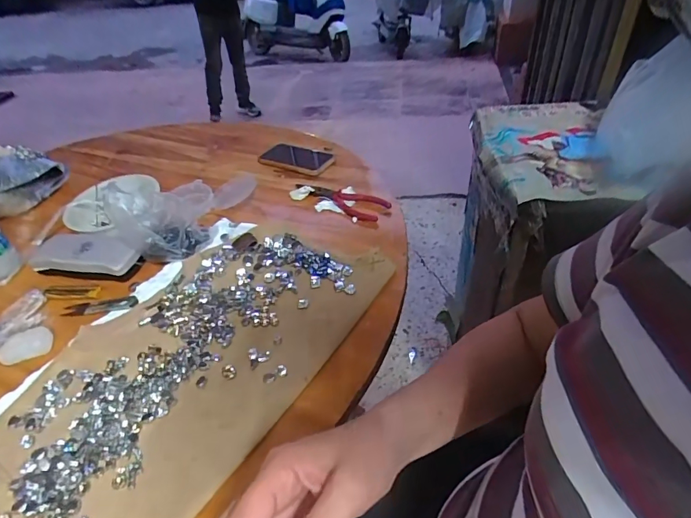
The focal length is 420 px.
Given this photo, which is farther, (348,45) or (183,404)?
(348,45)

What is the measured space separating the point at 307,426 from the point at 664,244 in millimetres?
323

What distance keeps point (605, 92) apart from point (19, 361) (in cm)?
114.0

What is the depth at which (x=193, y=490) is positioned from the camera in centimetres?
37.1

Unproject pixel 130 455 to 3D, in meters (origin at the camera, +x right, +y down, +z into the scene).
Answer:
(-0.199, 0.182, 0.391)

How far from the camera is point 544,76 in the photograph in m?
1.53

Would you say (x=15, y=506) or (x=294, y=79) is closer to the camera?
(x=15, y=506)

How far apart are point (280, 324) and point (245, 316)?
4.7 centimetres

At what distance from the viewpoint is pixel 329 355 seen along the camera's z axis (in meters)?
0.46

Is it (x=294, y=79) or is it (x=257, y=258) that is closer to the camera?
(x=257, y=258)

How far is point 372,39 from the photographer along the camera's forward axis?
1.92 metres

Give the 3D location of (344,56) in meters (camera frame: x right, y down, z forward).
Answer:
(-0.005, -1.091, 2.276)

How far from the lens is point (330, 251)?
22.70 inches

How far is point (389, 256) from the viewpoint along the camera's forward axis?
565 mm

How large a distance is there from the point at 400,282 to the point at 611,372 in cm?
32.8

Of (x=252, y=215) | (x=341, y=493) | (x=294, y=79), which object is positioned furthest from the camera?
(x=294, y=79)

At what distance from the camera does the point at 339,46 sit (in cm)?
218.2

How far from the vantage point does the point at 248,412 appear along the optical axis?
1.362 feet

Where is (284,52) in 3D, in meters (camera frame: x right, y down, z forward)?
(-0.326, -1.104, 2.258)

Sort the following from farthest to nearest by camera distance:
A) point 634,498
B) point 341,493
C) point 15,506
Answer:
1. point 15,506
2. point 341,493
3. point 634,498

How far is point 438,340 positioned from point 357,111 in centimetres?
170.5

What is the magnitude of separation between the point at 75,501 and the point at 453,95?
2.30 metres

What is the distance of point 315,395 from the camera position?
42.6cm
